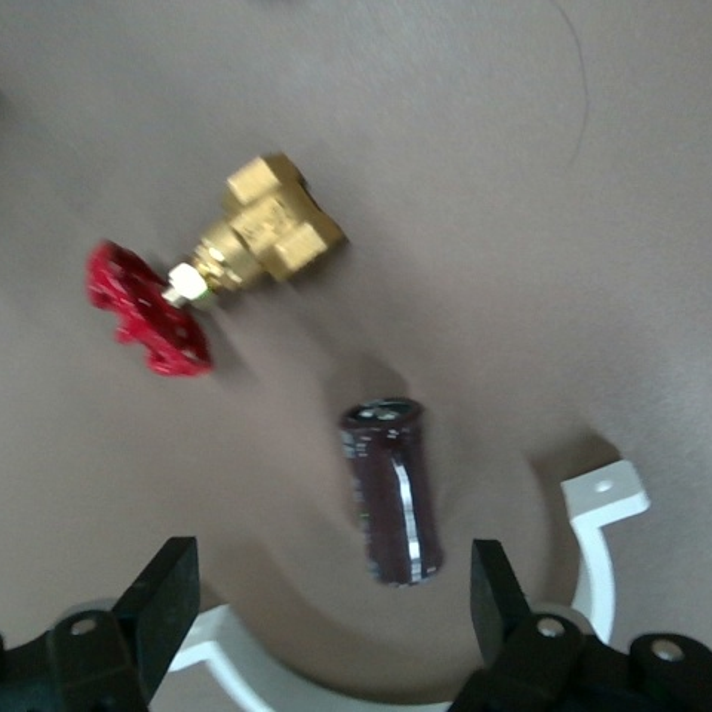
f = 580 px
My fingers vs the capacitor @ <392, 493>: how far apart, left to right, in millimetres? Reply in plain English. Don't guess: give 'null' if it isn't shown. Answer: In the left-right direction, the capacitor @ <392, 493> is displaced from the claw by 18 millimeters right.
